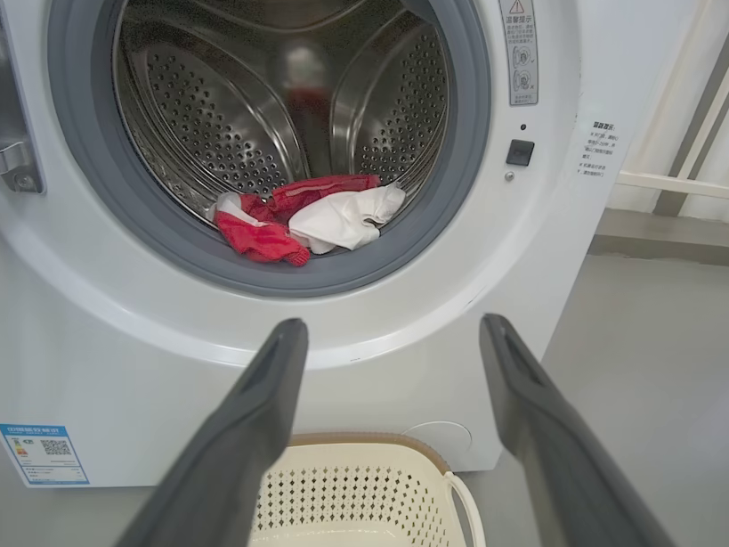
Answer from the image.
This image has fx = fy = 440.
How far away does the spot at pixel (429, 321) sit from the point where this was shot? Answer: About 17.3 in
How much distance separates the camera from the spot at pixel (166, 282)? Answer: About 15.9 in
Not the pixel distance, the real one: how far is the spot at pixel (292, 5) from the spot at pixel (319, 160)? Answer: About 7.8 in
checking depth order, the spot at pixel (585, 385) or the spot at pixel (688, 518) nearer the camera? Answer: The spot at pixel (688, 518)
